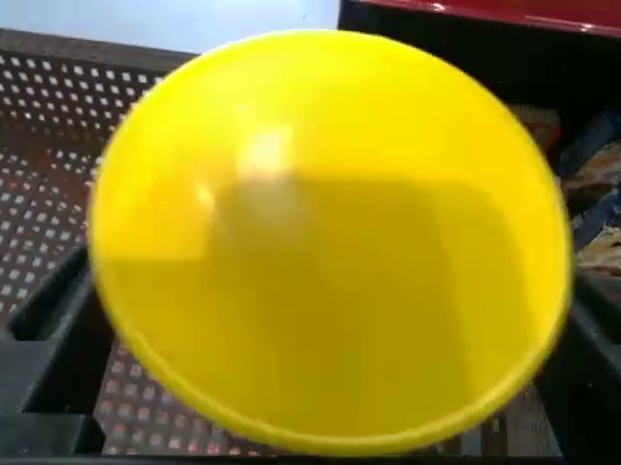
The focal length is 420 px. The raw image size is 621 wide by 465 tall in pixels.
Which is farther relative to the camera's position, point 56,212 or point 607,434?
point 56,212

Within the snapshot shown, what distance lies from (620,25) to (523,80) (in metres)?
0.363

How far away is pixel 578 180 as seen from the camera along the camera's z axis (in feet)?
2.076

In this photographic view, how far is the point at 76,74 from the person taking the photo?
261 mm

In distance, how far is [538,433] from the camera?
0.596 feet

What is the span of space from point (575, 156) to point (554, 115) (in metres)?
0.063

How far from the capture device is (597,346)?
0.277 feet

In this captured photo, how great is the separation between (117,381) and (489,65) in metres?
0.596

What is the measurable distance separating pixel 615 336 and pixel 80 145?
0.314 m

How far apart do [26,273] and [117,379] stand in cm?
9.1

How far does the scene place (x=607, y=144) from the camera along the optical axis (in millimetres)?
571

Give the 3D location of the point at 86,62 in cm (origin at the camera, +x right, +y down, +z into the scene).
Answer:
(-13.8, -10.4, 25.5)

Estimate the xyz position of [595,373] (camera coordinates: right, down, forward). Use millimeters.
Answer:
(53, 27, 85)

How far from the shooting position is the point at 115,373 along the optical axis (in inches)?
9.48

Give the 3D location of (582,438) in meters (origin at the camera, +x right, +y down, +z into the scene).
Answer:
(0.053, 0.040, 0.088)

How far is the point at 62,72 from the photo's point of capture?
26.0 cm

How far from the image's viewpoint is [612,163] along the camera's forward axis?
23.69 inches

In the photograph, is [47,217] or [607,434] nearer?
[607,434]

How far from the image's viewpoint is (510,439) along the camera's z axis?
0.180m

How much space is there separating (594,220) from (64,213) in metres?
0.549
